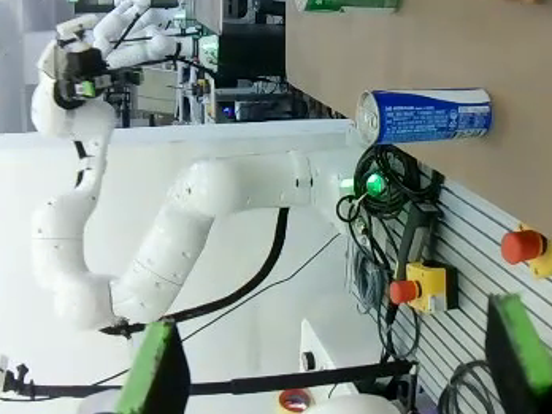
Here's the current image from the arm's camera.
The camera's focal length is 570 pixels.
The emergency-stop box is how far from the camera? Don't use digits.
Six hundred two millimetres
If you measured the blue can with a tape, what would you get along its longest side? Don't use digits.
One hundred thirty-nine millimetres
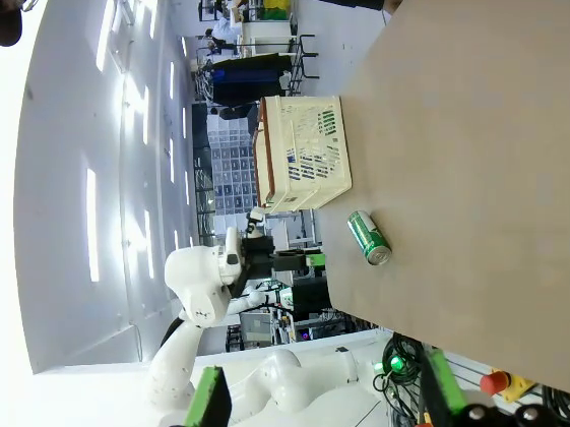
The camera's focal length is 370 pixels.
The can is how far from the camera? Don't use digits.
Seven hundred thirty-five millimetres
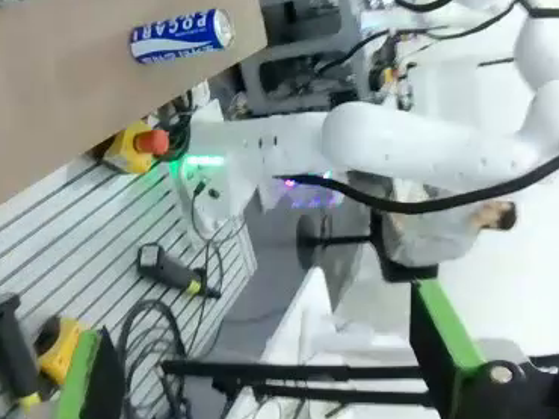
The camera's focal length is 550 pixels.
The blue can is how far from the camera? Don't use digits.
Six hundred seventy-two millimetres
